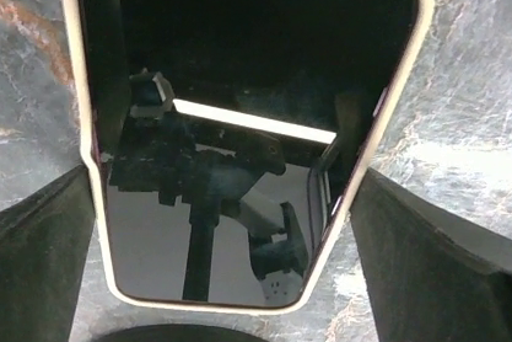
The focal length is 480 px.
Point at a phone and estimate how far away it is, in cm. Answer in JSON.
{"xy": [243, 48], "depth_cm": 10.9}
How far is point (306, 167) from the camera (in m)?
0.134
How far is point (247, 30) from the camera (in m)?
0.106
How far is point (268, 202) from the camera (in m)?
0.144
